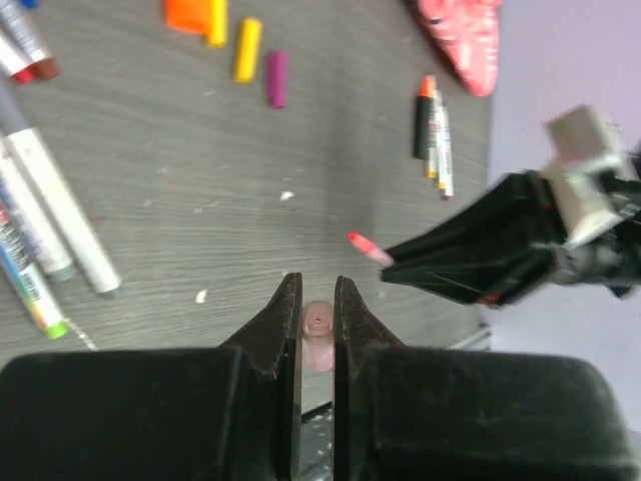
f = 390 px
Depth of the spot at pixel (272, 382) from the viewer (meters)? around 0.057 m
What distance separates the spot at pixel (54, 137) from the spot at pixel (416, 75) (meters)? around 0.407 m
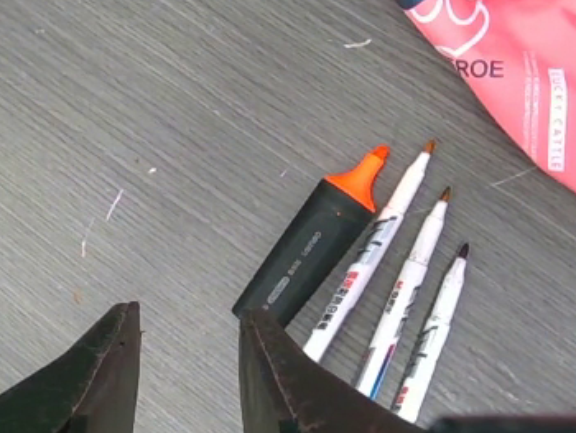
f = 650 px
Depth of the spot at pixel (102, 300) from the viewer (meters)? around 0.303 m
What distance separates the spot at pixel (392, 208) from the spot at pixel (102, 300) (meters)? around 0.142 m
